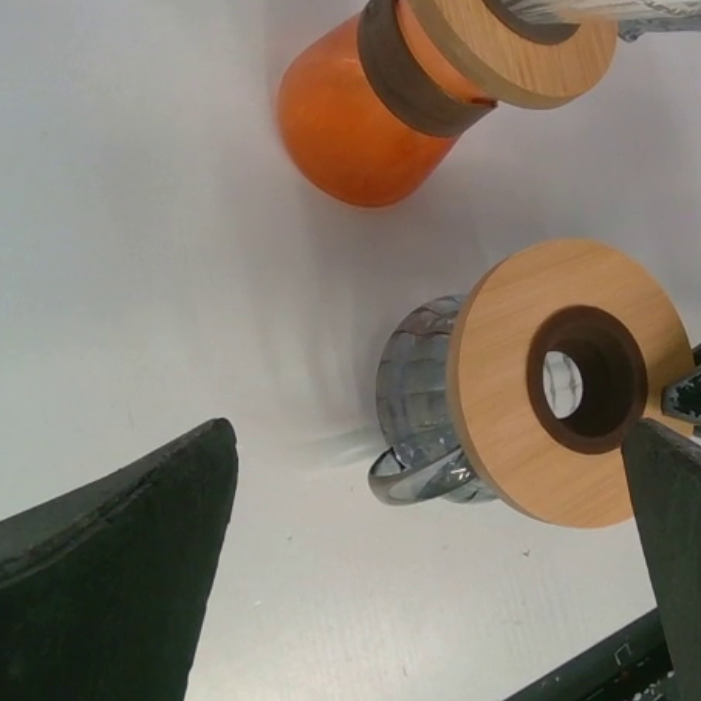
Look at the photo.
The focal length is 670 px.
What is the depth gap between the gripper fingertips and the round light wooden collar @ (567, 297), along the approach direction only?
approx. 11.5 centimeters
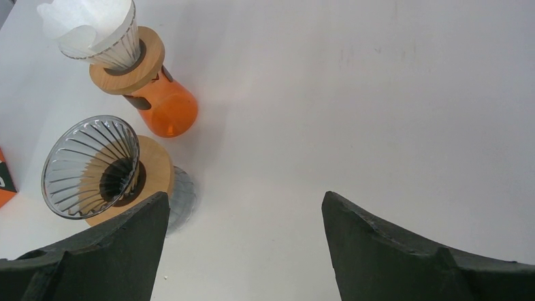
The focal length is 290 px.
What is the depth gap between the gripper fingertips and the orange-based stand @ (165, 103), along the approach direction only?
approx. 24.6 centimeters
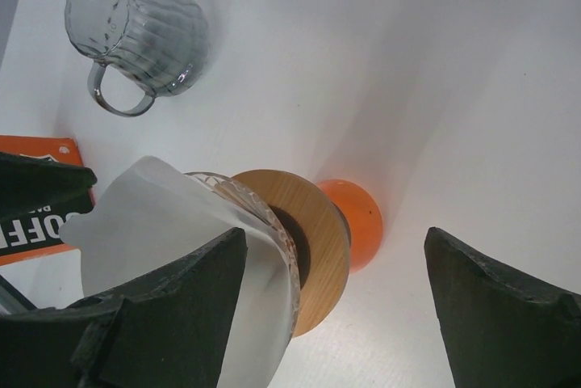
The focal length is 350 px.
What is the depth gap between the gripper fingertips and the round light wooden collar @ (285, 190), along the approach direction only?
approx. 4.3 centimeters
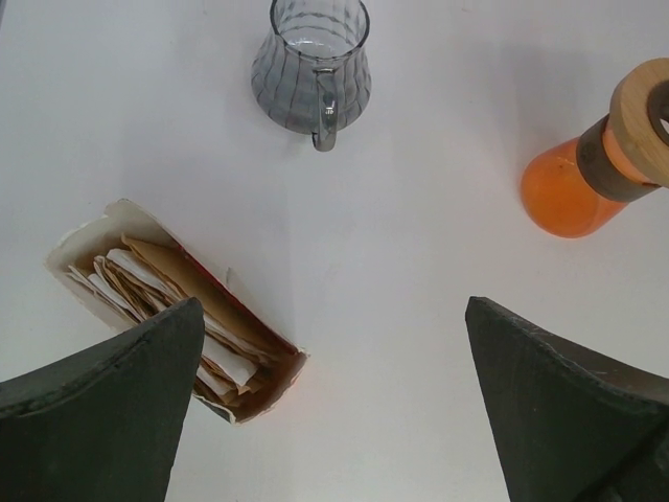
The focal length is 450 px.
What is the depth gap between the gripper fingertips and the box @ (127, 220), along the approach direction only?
approx. 9.1 centimeters
